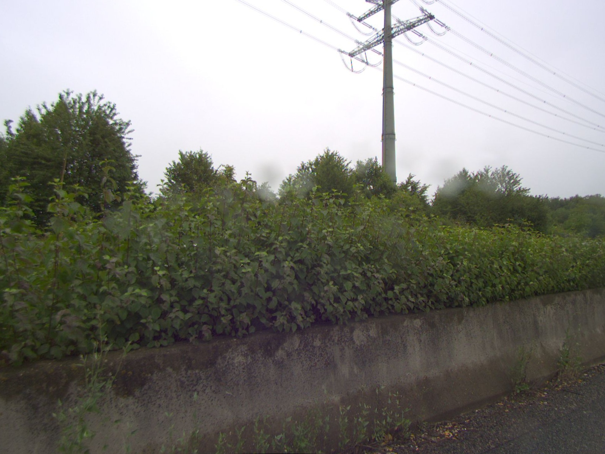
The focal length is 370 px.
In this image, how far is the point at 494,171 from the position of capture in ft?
140

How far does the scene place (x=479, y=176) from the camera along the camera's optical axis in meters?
42.5

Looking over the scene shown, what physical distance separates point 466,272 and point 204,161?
31.2m

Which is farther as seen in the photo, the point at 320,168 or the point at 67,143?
the point at 320,168

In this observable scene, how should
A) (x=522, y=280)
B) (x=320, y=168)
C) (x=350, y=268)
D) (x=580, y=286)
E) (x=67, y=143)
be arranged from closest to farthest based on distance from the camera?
(x=350, y=268) < (x=522, y=280) < (x=580, y=286) < (x=67, y=143) < (x=320, y=168)

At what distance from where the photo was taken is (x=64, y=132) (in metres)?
22.9

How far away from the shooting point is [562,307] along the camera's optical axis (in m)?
4.60

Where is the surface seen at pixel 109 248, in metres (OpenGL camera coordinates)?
(-1.35, -0.14, -2.52)

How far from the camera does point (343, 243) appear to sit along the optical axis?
315 centimetres

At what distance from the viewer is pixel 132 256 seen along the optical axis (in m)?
2.33

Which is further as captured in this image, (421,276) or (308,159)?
(308,159)

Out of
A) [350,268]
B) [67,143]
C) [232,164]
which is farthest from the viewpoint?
[232,164]

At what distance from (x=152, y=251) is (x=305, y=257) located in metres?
1.22

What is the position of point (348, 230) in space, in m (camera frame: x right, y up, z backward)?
(0.37, -0.03, -3.05)

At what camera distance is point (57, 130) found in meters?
23.2

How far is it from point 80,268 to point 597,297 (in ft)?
20.0

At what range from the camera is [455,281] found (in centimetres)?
332

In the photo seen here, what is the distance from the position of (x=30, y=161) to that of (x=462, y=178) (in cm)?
4599

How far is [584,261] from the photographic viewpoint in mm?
4990

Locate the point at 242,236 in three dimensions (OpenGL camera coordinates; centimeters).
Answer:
(-49, -7, -298)

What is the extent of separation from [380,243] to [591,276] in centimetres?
362

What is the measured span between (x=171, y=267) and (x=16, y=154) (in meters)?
28.0

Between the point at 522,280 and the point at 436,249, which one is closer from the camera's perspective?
the point at 436,249
